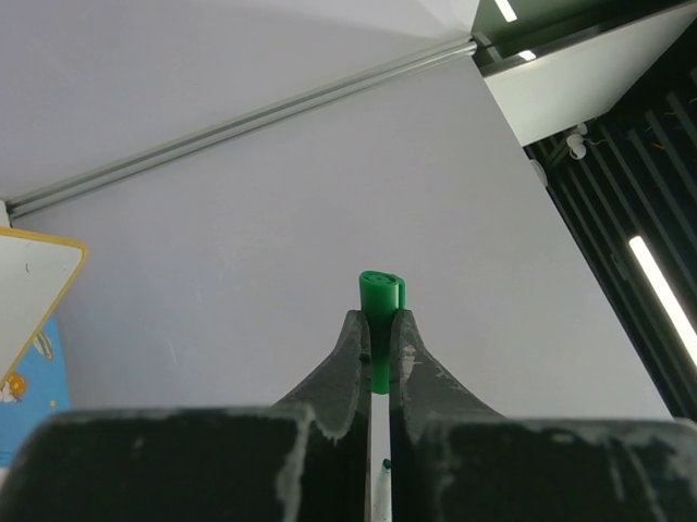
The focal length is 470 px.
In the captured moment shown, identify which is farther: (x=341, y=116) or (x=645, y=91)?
(x=645, y=91)

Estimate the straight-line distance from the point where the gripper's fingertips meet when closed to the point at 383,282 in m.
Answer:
0.020

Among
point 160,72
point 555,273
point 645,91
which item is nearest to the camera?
point 160,72

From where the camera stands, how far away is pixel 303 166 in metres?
0.905

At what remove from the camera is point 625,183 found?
1848 mm

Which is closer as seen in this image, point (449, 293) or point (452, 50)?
point (449, 293)

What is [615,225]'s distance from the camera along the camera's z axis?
1973 millimetres

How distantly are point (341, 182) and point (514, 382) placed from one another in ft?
1.559

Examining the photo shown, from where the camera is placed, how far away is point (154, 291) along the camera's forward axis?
2.860 ft

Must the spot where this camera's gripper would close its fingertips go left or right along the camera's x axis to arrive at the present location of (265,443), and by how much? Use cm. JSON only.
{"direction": "left", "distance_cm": 1.7}

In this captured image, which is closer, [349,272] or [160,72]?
[160,72]

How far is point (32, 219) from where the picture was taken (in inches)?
35.96

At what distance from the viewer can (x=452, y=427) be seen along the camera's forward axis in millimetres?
33

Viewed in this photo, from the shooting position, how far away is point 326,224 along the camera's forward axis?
87.8cm

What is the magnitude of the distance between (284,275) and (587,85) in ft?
4.049

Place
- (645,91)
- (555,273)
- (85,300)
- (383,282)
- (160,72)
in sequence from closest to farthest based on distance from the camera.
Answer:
1. (383,282)
2. (160,72)
3. (555,273)
4. (85,300)
5. (645,91)

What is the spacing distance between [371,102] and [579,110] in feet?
3.654

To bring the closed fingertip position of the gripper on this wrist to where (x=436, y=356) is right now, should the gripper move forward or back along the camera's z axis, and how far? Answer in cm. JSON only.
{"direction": "forward", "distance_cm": 65.0}

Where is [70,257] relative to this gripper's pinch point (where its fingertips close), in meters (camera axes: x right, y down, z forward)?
(-0.282, -0.023, 0.334)

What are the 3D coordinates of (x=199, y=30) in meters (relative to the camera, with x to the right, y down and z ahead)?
(-0.213, -0.332, 0.695)

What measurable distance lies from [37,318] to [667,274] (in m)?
2.089

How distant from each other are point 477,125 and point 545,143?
55.41 inches

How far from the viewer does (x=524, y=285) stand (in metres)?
0.812

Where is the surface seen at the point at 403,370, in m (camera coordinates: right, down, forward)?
(0.011, 0.022, 0.095)

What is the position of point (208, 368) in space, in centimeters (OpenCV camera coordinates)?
(-24.0, 18.6, 83.6)

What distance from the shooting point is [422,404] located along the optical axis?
0.077 metres

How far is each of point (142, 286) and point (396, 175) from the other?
50.5 centimetres
